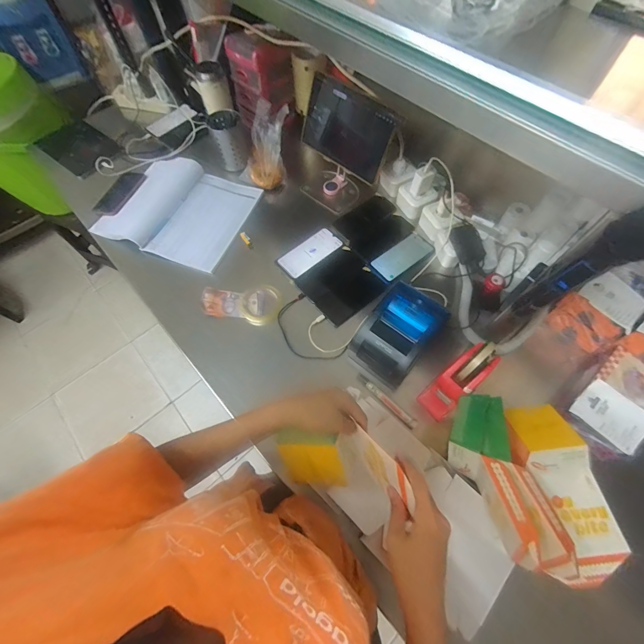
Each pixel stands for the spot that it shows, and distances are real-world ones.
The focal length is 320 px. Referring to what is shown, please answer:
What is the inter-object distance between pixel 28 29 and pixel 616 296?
2.261m

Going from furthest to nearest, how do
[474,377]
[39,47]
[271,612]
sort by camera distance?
[39,47] → [474,377] → [271,612]

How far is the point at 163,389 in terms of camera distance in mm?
1431

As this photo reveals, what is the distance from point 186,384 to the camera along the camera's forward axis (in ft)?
4.611

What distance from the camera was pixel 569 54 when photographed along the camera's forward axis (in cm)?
52.5

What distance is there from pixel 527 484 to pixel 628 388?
0.318 meters

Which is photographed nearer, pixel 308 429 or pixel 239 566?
pixel 239 566

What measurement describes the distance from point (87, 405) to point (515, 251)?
1.656m

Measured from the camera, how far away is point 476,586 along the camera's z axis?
0.471 meters

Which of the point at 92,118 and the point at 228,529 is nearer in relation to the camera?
the point at 228,529

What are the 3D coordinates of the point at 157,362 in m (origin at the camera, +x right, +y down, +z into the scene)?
(-0.771, 0.191, 1.480)

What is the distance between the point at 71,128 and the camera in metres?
1.072

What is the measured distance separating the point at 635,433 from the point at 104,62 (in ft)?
7.262

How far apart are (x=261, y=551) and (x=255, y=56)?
41.18 inches

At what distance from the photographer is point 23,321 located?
1.436 metres

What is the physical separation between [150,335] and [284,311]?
109.9 centimetres

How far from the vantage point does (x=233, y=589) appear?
0.230m

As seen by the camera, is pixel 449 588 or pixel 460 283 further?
pixel 460 283

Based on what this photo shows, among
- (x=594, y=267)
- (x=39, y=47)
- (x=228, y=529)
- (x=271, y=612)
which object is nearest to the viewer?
(x=271, y=612)

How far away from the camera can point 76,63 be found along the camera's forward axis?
1.535 meters

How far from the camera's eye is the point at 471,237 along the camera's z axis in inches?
26.90

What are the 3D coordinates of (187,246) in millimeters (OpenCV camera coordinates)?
(-344, -192, 808)

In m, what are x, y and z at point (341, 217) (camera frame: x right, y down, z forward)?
(0.055, -0.290, 0.875)
